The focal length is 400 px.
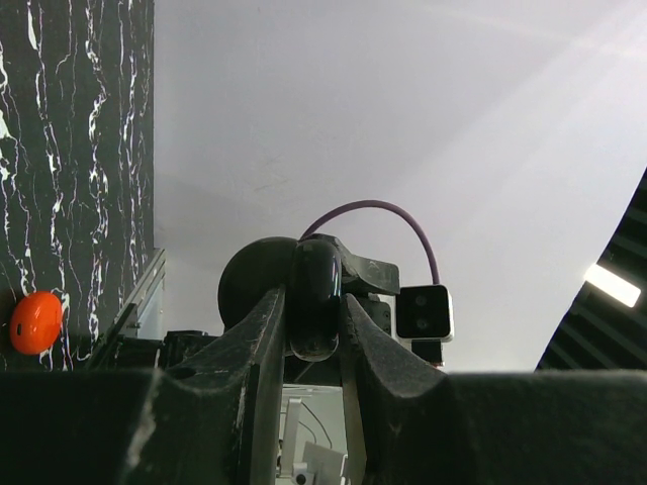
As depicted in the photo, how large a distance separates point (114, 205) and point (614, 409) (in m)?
0.55

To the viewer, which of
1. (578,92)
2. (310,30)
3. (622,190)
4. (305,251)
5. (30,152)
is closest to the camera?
(305,251)

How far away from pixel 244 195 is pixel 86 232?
349mm

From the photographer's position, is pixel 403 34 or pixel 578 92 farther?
pixel 578 92

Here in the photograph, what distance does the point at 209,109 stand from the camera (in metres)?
0.68

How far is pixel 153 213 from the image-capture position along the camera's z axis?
0.71 meters

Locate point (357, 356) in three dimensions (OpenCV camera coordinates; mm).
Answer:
(9, 25, 89)

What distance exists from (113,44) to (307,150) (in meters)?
0.36

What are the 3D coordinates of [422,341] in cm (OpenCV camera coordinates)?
(8.1, 7.3, 30.3)

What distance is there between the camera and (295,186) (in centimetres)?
74.7

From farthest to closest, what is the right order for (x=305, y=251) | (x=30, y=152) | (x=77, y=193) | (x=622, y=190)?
(x=622, y=190), (x=77, y=193), (x=30, y=152), (x=305, y=251)

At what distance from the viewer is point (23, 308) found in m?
0.30

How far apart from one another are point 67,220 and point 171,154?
351 millimetres

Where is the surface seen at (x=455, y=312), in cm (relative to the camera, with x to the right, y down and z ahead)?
(31.4, 15.2, 89.2)

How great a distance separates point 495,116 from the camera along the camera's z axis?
0.73 meters

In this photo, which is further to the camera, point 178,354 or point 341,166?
point 341,166

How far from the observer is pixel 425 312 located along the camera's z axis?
1.011 feet

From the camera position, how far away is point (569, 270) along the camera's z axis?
885 mm

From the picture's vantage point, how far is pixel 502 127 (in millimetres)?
745

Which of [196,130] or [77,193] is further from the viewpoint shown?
[196,130]

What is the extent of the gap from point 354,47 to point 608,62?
0.48m

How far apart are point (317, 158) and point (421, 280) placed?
13.67 inches

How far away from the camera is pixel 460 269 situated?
2.796 feet
